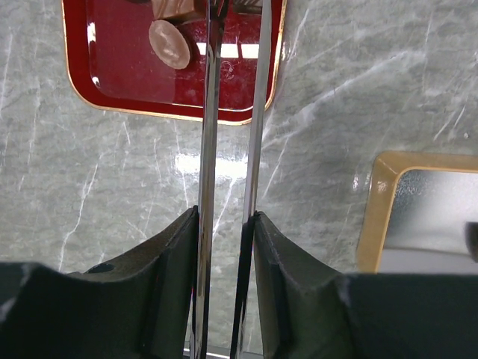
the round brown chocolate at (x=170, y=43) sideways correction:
Left 45 mm
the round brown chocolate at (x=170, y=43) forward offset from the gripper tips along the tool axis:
131 mm
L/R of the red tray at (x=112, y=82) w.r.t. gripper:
Left
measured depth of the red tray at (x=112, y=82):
249 mm
